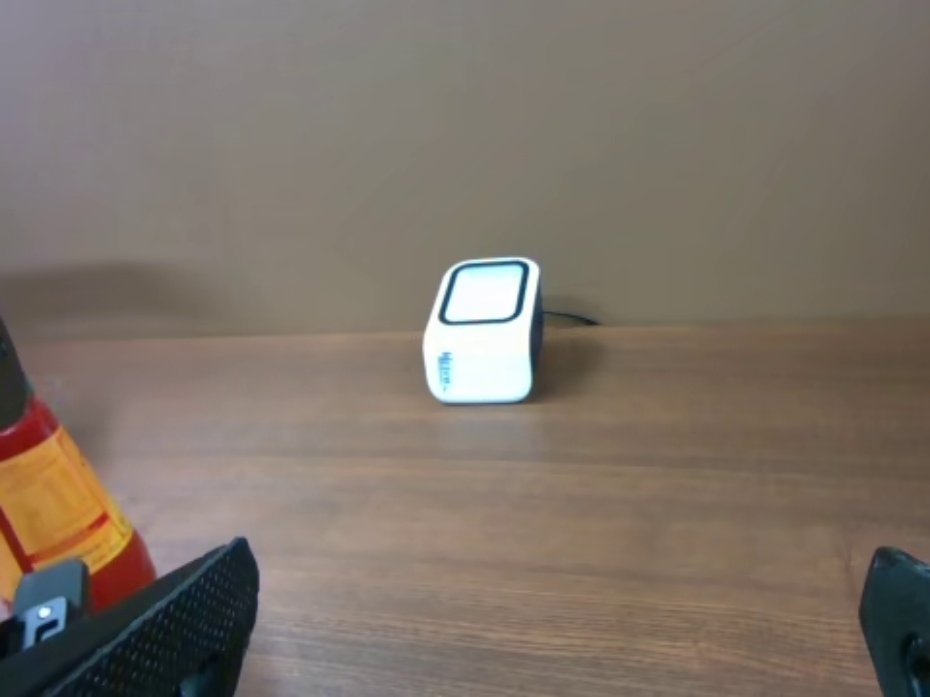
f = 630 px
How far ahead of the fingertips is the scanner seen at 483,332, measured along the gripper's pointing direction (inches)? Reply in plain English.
15.6 inches along the approach axis.

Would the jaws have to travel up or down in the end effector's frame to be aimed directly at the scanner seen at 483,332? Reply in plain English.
Go down.

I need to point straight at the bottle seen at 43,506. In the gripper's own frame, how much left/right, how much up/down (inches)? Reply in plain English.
Shift 9.6 inches to the left and 4.7 inches down.

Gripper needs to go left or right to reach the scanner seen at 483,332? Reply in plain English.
The answer is left.

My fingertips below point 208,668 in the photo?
No.

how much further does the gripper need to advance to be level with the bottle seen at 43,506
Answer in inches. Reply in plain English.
Looks like 6.4 inches.

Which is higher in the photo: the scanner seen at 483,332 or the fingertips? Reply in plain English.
In the photo, the scanner seen at 483,332 appears higher than the fingertips.

